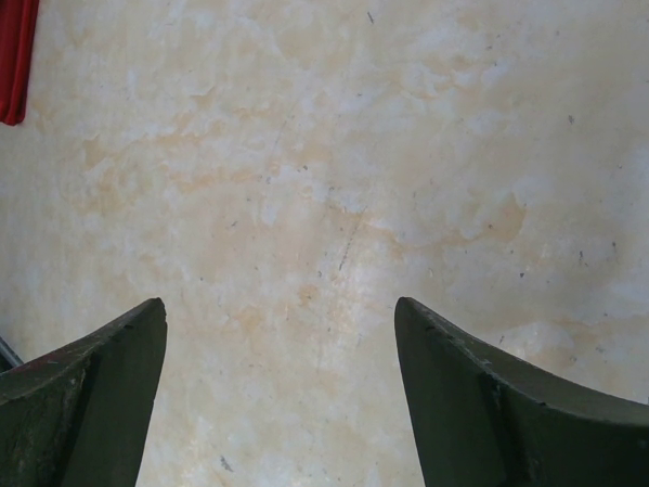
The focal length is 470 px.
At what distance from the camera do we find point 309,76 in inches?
10.49

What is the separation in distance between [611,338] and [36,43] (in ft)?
1.829

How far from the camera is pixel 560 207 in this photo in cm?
19.4

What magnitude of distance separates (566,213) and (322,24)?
162 millimetres

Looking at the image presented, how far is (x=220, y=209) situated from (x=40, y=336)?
0.290 metres

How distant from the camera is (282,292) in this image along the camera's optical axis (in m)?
0.276

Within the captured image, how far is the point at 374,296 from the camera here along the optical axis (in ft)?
0.792

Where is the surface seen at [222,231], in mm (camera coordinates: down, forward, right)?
(-8, 305, -68)

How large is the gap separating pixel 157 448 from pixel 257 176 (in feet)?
0.721

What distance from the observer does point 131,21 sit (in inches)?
14.46

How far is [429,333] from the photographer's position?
11.7 centimetres

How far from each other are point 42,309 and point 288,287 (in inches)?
12.68

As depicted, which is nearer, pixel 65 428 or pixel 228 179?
pixel 65 428

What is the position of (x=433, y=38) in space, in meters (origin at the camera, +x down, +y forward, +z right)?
(-0.097, 0.225, 0.051)

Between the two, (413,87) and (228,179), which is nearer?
(413,87)

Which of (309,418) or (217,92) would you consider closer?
(309,418)

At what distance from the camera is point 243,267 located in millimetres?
294

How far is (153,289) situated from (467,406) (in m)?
0.300

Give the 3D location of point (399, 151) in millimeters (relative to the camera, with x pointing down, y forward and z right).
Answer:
(-45, 234, 36)

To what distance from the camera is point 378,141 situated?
24.1cm

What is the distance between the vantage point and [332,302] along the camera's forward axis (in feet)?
0.841

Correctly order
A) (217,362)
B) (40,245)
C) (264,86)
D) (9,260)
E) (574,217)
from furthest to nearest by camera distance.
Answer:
(9,260) > (40,245) > (217,362) > (264,86) > (574,217)

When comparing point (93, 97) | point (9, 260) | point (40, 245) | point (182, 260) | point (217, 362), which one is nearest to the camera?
point (217, 362)
